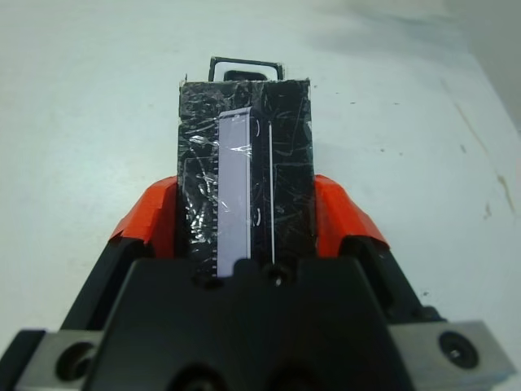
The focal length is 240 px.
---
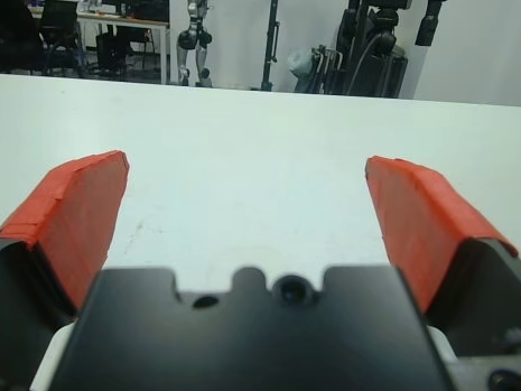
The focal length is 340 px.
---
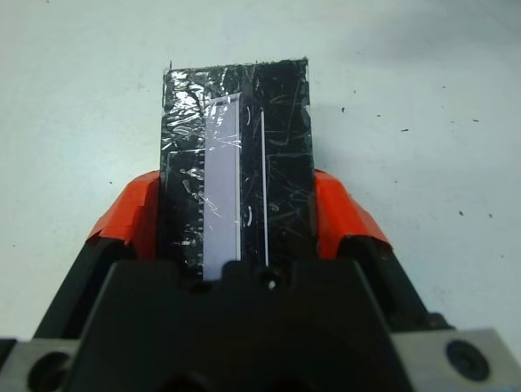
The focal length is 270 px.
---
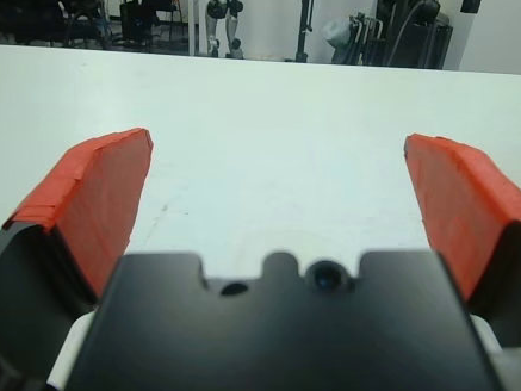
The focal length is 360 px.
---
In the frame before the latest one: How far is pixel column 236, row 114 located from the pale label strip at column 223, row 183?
2.9 centimetres

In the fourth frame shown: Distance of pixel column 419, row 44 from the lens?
156.5 centimetres

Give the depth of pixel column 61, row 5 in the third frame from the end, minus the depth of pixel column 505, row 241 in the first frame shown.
227.7 centimetres

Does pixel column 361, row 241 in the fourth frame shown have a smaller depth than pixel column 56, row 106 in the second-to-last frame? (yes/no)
no

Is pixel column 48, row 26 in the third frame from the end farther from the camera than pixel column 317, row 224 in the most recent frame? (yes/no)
yes

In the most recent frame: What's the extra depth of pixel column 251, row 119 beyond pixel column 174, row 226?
17.0 centimetres

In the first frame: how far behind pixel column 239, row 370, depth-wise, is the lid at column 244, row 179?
6.2 centimetres

